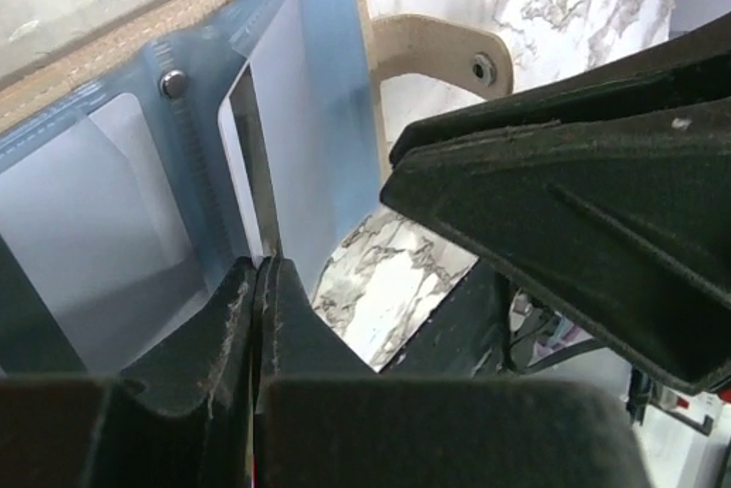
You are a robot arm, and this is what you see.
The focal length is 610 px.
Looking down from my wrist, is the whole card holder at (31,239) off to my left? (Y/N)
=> Y.
